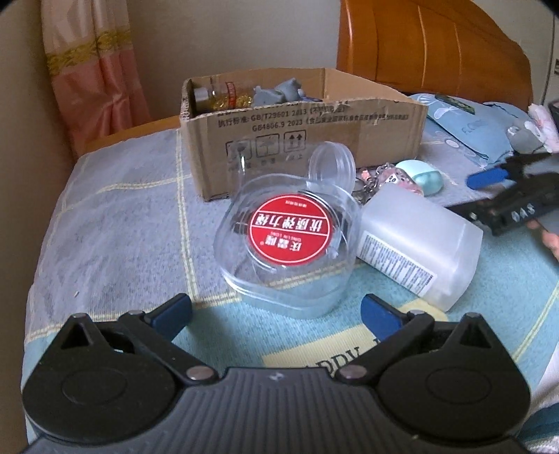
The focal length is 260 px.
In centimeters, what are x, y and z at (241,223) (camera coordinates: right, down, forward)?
(-1.8, -0.6, 13.9)

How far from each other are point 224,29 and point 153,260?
0.890 metres

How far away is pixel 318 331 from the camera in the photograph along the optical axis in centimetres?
14.0

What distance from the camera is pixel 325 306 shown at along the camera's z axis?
0.460 ft

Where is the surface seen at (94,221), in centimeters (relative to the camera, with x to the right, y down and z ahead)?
(-16.7, -1.2, 19.7)

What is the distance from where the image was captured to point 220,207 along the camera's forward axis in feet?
0.710

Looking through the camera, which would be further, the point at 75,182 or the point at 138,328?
the point at 75,182

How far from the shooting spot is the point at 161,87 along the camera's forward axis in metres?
0.750

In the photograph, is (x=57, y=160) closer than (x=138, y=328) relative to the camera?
No

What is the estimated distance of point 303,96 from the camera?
1.001ft

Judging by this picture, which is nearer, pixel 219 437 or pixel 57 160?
pixel 219 437

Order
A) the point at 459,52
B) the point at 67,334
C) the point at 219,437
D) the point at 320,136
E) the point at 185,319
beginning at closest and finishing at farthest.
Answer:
the point at 219,437 → the point at 67,334 → the point at 185,319 → the point at 320,136 → the point at 459,52

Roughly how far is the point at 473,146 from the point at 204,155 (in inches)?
30.58

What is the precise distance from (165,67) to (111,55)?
345mm

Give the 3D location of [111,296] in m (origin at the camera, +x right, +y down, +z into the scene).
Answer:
(-0.111, 0.042, 0.147)

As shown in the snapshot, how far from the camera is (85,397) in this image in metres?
0.040

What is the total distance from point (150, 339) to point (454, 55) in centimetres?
135.9

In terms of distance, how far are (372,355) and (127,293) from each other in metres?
0.153

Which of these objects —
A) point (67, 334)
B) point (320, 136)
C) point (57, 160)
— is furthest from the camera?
point (57, 160)

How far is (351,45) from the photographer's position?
671mm

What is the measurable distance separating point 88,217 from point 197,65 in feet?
2.613

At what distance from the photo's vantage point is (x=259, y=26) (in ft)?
2.304

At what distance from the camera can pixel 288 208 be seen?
5.54 inches
